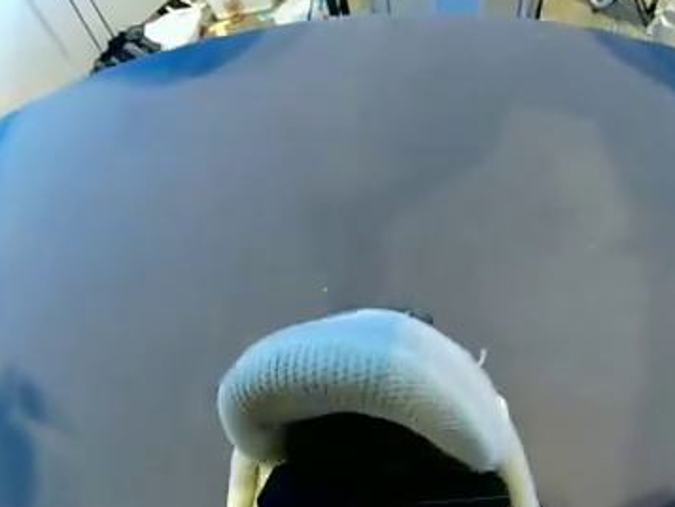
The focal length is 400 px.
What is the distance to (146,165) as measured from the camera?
265 millimetres

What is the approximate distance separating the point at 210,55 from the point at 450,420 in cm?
35.7

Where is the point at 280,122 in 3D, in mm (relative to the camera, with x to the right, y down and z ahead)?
(-39, -87, 253)

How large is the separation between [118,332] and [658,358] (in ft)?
0.938

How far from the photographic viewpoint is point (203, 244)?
219mm

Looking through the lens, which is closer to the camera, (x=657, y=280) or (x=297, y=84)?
(x=657, y=280)

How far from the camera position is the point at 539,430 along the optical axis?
0.457ft

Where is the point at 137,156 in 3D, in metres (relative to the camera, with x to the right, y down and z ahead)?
(-0.155, -0.075, 0.274)

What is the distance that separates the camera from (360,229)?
0.202m

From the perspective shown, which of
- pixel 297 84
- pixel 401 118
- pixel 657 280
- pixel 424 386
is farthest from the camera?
pixel 297 84

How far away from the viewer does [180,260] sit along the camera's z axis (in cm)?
21.8

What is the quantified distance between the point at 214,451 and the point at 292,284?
90 millimetres

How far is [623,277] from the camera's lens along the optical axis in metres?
0.160

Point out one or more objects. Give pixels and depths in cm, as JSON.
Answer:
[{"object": "knit heel collar", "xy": [358, 377], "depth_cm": 7.0}]

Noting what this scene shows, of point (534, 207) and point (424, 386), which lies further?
point (534, 207)

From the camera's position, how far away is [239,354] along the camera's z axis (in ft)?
0.603

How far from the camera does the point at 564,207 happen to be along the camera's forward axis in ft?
0.607
